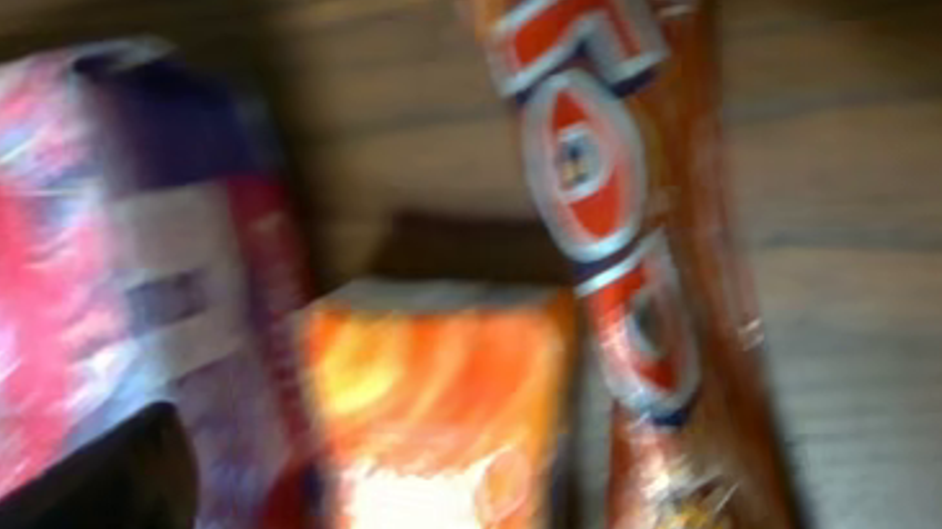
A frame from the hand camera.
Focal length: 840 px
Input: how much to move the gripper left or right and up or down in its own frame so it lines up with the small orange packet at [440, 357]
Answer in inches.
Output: Left: 0.8 in and down: 1.1 in
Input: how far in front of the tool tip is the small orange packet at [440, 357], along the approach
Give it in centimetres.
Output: 5.2 cm
